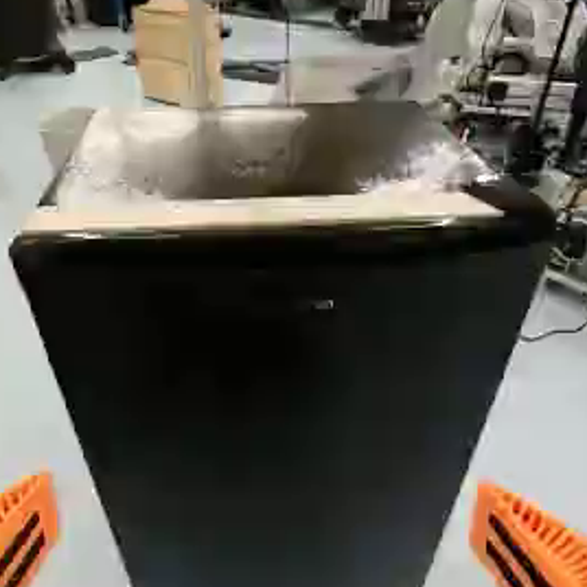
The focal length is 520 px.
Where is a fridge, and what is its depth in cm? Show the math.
Position in the image: (283, 419)
Edges: (58, 382), (505, 372)
Size in the image = √((505 − 58)² + (382 − 372)²) = 447 px
True size ≈ 45.9 cm
Distance = focal length × true size / size in the image = 520 × 45.9 / 447 = 53.4 cm
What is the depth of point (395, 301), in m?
0.483
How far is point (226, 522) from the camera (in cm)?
69.2
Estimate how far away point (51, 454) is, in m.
1.307
